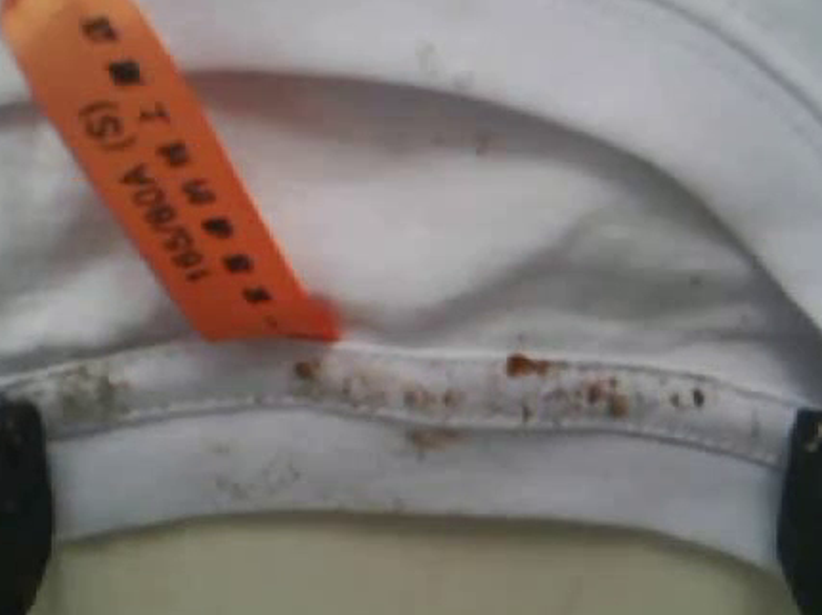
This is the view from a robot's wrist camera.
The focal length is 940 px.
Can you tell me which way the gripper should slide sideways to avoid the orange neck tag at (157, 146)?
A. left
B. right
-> B. right
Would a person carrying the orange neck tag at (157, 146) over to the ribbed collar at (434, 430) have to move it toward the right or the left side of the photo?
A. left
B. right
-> B. right
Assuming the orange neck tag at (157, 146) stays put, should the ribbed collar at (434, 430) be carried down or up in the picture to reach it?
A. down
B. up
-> B. up
